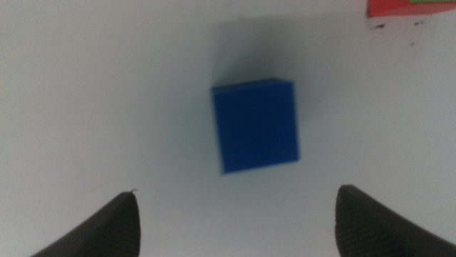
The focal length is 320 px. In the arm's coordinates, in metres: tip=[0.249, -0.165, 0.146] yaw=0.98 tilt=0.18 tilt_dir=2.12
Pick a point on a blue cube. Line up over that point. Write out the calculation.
Blue cube: pixel (254, 104)
Where the gripper would land: (225, 147)
Offset right in the image ≈ 0.018 m
Offset up in the image ≈ 0.027 m
Image right, in the arm's axes = (cos(yaw), sin(yaw)) = (cos(0.98), sin(0.98)) = (0.557, 0.830)
Image up, in the arm's axes = (-sin(yaw), cos(yaw)) = (-0.830, 0.557)
Move = offset right · image right + offset up · image up = 0.018 · (0.557, 0.830) + 0.027 · (-0.830, 0.557) = (-0.012, 0.030) m
Target = tip + move = (0.249, -0.165) + (-0.012, 0.030) = (0.237, -0.135) m
Distance to move = √((-0.012)² + 0.030²) = 0.032 m
Already lined up (within 0.02 m)? 0.032 ≥ 0.02, so no
